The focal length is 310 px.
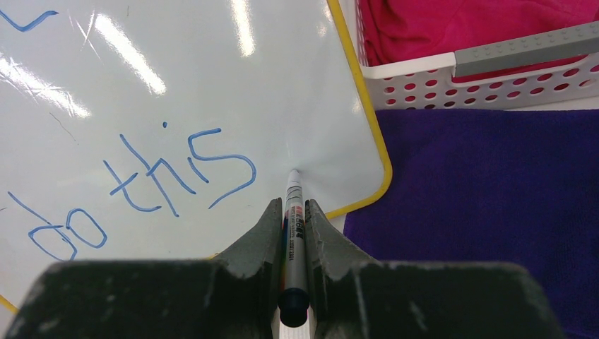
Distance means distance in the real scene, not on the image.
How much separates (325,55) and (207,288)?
17.7 centimetres

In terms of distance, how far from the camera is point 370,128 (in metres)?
0.209

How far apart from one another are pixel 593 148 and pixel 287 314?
0.241m

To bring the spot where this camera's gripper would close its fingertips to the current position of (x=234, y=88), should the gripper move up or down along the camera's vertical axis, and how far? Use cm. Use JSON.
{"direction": "up", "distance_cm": 6.9}

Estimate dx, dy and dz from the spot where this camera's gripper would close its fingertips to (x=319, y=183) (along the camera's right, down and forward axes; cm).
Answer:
(1.7, -0.7, 7.6)

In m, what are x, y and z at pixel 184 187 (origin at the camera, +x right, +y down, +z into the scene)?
(-0.084, 0.013, 0.226)

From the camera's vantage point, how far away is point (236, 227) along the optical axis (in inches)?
9.46

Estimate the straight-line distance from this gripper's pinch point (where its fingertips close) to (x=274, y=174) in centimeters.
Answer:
7.6

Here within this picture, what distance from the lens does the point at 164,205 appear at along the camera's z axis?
0.763 feet

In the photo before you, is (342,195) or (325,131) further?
(342,195)

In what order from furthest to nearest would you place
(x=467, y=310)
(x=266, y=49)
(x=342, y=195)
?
(x=342, y=195) → (x=266, y=49) → (x=467, y=310)

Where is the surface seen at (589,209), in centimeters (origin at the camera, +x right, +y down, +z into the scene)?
(18.5, 2.5, 19.3)

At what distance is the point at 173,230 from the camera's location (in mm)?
242

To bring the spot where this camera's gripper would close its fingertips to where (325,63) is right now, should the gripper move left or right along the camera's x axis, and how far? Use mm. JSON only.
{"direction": "right", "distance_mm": 19}

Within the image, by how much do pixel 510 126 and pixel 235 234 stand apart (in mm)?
225

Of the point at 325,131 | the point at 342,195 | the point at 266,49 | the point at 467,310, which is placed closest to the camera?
the point at 467,310

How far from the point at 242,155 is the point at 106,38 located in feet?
0.355

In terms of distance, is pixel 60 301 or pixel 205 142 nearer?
pixel 60 301

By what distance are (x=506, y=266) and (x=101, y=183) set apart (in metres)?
0.255

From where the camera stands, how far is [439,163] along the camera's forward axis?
0.767ft

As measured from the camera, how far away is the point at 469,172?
0.224 meters

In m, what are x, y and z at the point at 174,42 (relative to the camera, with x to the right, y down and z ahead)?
(-0.075, -0.078, 0.184)

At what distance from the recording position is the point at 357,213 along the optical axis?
0.236m

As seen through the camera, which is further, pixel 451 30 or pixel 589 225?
pixel 451 30

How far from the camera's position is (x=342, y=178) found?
0.224 meters

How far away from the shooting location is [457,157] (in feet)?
0.758

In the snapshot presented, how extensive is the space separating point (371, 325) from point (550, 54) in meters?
0.223
